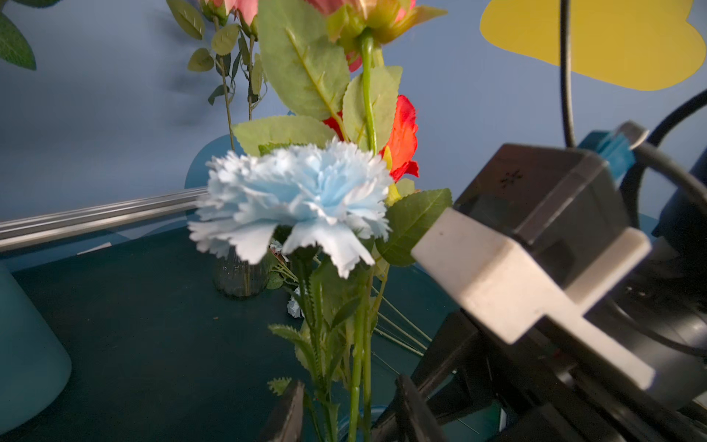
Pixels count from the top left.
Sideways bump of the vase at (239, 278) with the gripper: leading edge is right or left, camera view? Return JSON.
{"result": "left"}
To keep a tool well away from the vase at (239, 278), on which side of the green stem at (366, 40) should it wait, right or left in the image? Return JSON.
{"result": "right"}
